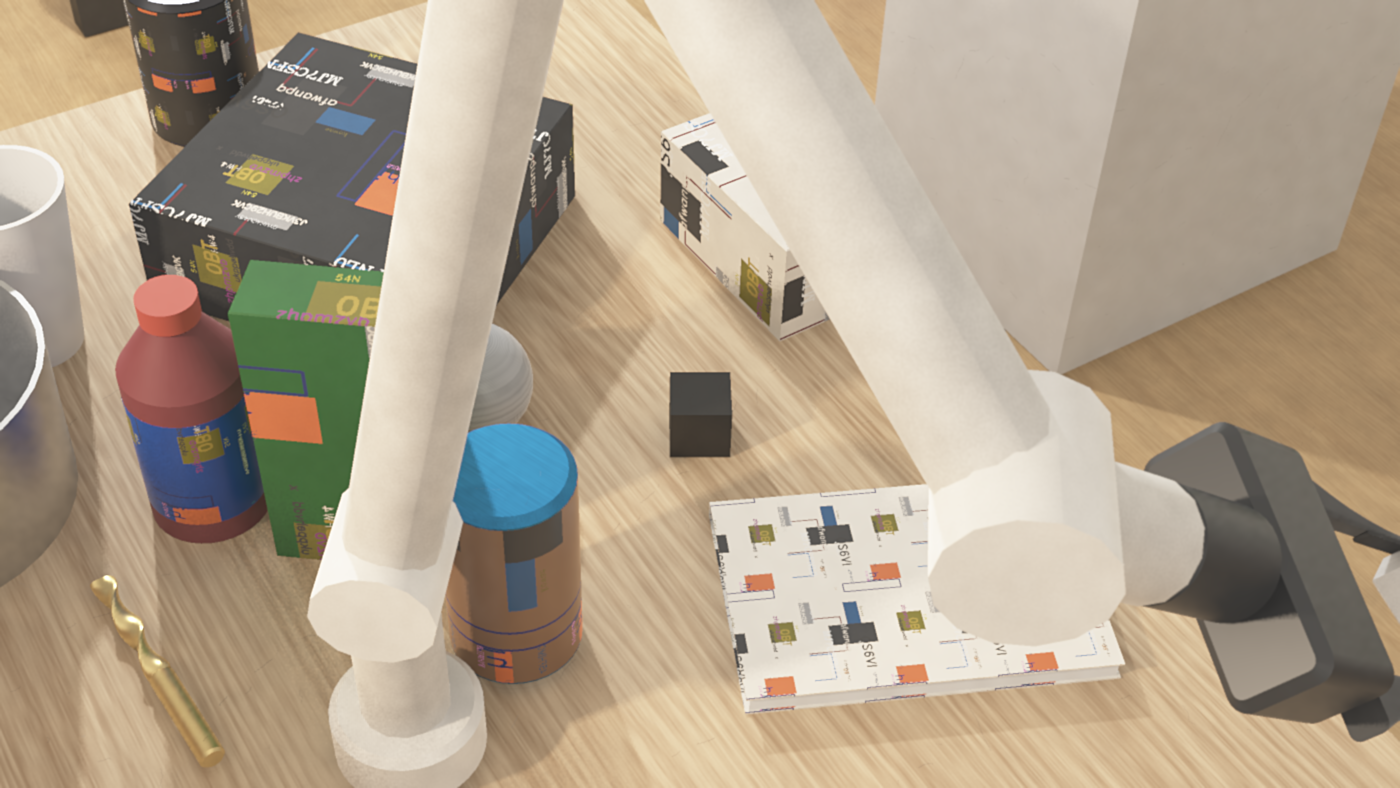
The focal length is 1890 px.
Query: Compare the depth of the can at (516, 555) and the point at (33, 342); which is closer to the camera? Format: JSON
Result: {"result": "can at (516, 555)"}
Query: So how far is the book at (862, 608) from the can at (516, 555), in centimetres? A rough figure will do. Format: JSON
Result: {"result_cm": 19}
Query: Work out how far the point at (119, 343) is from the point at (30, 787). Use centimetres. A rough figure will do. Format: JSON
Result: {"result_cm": 30}
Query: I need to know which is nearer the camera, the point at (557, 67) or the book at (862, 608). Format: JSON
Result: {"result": "book at (862, 608)"}
